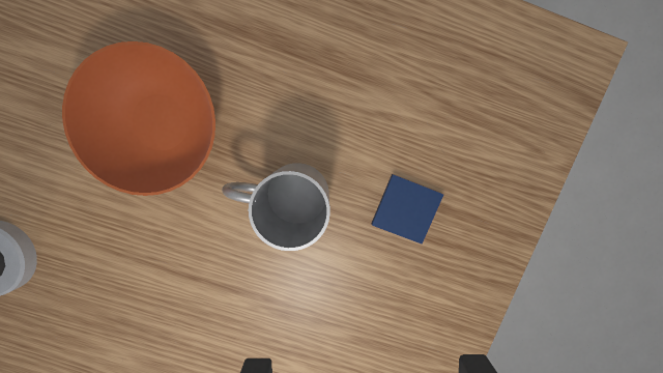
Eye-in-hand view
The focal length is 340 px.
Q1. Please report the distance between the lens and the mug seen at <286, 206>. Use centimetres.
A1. The depth is 40.8 centimetres.

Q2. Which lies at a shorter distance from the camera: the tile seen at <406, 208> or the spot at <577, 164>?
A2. That's the tile seen at <406, 208>.

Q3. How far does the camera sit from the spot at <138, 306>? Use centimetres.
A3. 42.8 centimetres from the camera.

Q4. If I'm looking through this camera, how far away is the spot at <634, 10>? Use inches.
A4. Close to 45.1 inches.

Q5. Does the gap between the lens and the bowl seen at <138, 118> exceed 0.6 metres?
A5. no

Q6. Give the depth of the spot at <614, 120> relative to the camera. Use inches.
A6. Around 47.2 inches.

